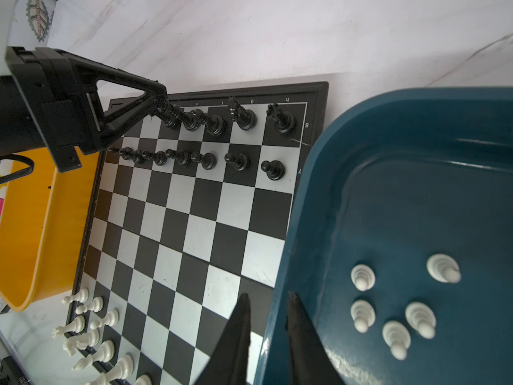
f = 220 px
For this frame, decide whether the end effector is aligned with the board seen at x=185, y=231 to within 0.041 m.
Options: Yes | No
No
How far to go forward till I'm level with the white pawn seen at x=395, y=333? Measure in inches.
0.8 in
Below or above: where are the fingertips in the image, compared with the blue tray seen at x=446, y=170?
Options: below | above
below
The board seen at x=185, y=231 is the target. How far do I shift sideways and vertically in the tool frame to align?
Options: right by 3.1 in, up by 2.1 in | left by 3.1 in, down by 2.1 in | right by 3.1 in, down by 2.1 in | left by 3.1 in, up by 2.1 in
left by 3.1 in, down by 2.1 in
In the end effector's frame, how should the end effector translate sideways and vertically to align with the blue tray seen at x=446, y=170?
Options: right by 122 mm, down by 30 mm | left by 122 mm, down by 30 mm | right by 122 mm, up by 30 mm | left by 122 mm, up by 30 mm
right by 122 mm, up by 30 mm
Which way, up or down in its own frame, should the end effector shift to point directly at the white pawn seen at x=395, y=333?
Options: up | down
down
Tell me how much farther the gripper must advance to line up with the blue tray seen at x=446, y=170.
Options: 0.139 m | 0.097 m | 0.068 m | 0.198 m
0.068 m
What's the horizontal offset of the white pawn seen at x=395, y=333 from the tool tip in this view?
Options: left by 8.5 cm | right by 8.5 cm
right by 8.5 cm
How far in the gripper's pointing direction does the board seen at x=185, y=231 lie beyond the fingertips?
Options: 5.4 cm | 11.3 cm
11.3 cm
